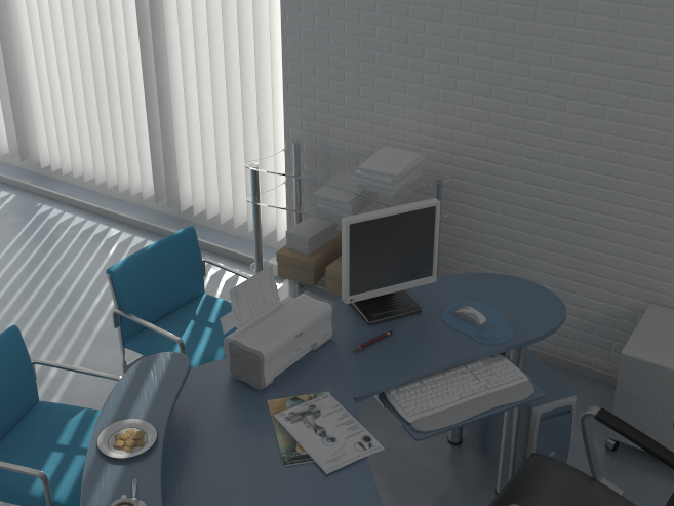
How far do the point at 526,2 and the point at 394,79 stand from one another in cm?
74

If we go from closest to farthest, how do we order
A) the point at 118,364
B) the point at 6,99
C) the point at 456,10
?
1. the point at 456,10
2. the point at 118,364
3. the point at 6,99

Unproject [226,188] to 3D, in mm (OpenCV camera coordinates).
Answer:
(-632, -369, 5171)

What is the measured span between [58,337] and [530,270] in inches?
91.2

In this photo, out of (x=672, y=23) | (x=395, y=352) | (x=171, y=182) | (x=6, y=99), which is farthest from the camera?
(x=6, y=99)

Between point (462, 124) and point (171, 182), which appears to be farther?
point (171, 182)

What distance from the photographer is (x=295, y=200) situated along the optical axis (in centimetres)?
433

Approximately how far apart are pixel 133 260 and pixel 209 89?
149cm

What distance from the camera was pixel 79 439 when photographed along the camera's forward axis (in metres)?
3.26

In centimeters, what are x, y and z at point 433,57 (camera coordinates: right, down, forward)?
(43, -87, 400)

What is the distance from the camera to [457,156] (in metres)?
4.15

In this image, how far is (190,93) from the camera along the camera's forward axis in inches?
196

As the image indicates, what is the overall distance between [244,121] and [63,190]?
5.93 feet

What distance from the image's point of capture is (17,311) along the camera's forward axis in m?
4.72

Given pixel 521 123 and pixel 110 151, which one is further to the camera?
pixel 110 151

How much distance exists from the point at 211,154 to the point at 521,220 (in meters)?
1.90

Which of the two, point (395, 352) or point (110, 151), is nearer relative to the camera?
point (395, 352)

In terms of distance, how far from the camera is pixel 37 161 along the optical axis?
600 centimetres

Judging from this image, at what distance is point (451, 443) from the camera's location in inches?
151

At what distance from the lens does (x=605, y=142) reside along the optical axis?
3.74 meters

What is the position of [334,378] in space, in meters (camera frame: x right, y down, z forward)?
(-0.01, 0.40, 2.98)

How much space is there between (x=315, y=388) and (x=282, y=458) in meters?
0.34

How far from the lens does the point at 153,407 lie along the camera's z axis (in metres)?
2.63
